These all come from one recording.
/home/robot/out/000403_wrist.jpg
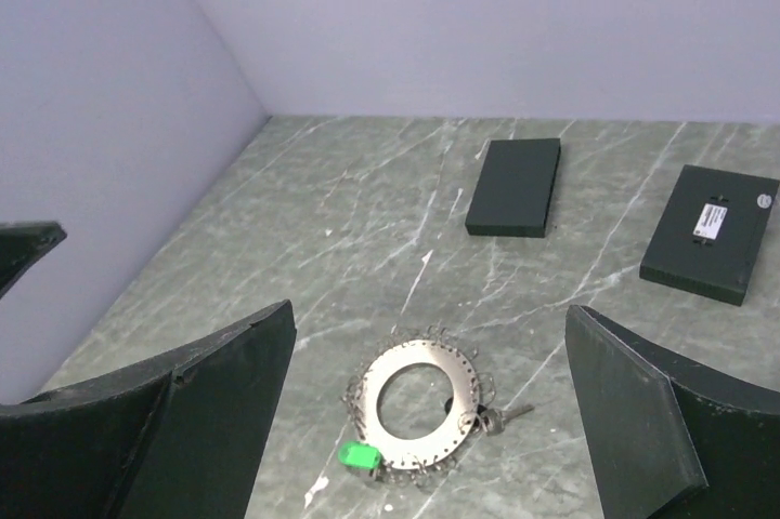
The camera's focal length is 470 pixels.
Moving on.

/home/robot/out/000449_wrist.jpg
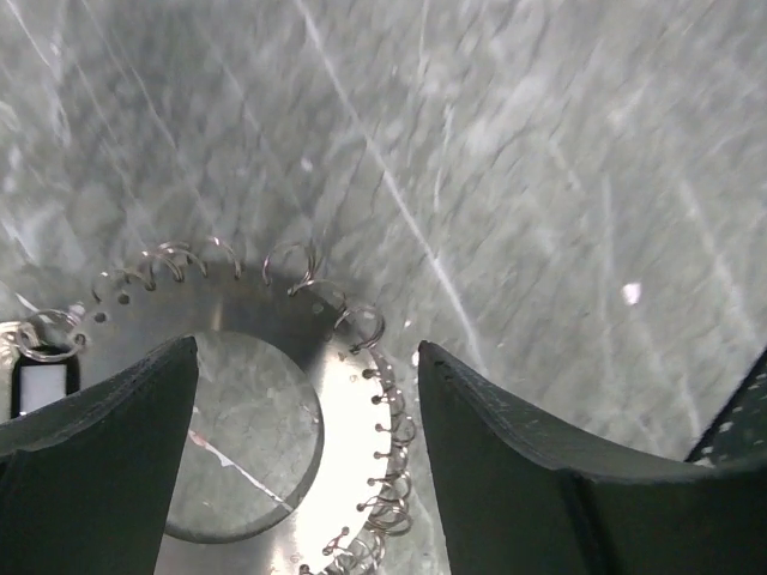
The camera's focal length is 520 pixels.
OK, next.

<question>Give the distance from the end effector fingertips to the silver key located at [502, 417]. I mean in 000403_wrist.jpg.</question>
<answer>Around 0.349 metres to the silver key located at [502, 417].</answer>
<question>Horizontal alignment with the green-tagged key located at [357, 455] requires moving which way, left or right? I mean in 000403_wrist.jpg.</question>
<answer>Left, that's it.</answer>
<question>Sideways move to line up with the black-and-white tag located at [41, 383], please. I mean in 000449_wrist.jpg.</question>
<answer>0.107 metres left to line up with the black-and-white tag located at [41, 383].</answer>
